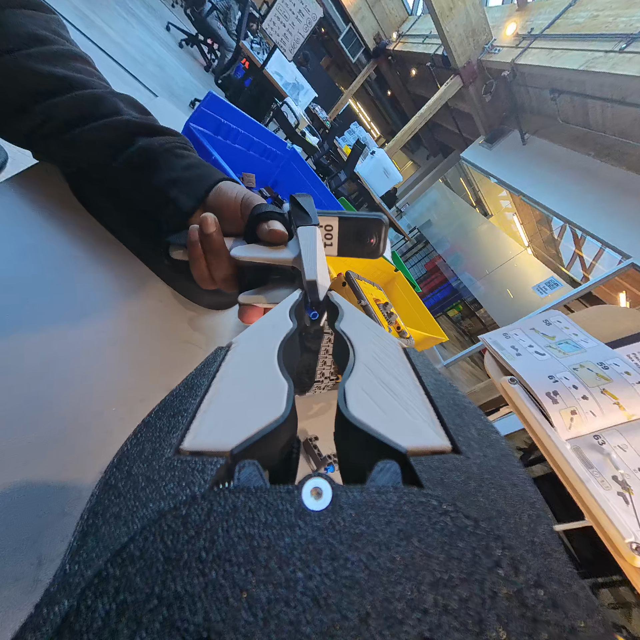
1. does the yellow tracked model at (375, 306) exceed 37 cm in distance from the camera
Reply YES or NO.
NO.
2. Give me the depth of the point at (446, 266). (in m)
I'd estimate 4.989 m.
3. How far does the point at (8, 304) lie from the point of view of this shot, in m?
Estimated at 0.158 m.
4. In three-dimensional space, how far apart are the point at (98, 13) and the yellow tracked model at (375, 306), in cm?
385.5 cm
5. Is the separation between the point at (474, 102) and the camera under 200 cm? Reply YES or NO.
NO.
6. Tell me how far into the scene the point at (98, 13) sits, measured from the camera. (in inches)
About 91.0 in from the camera.
